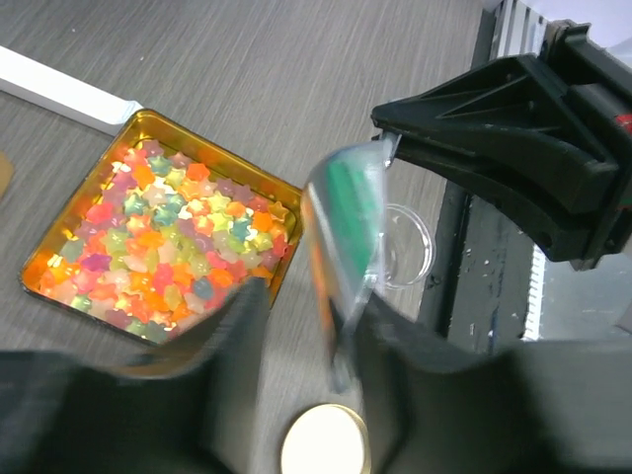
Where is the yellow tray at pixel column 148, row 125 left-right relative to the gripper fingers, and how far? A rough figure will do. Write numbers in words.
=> Left by fourteen centimetres
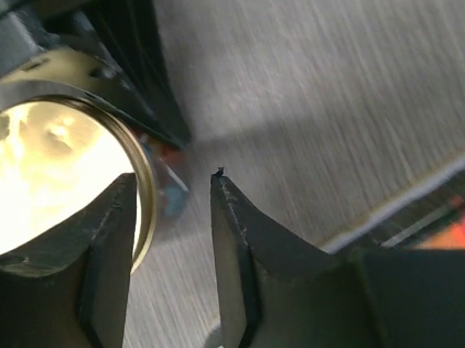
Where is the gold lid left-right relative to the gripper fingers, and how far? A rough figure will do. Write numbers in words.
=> Left by five centimetres
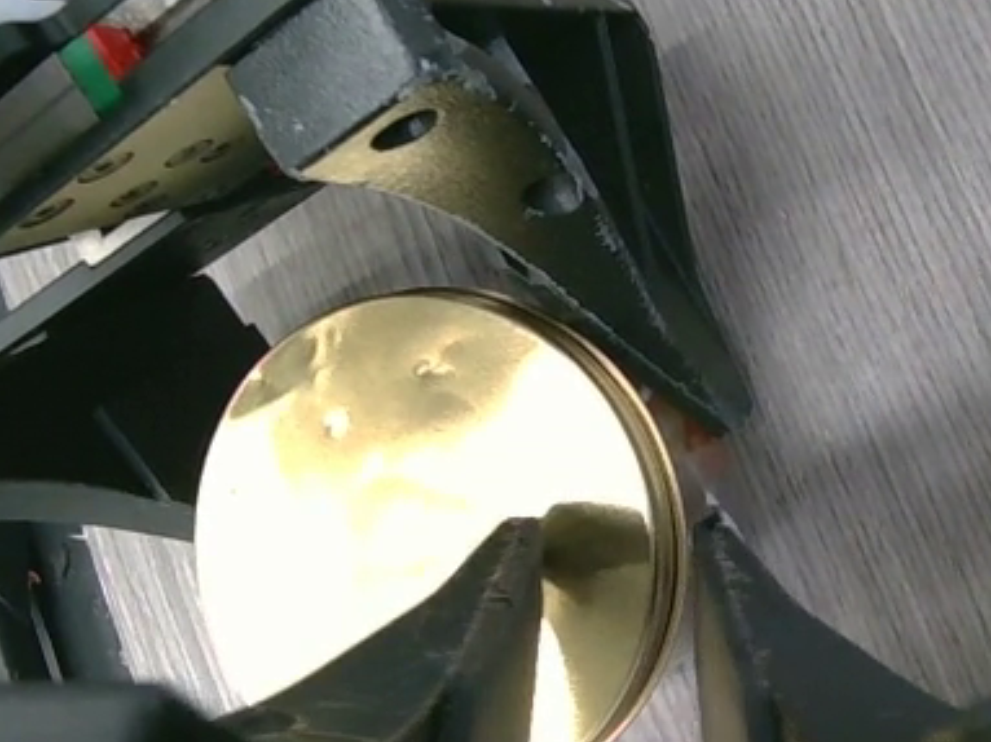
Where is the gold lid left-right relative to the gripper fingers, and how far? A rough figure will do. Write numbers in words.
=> Left by three centimetres
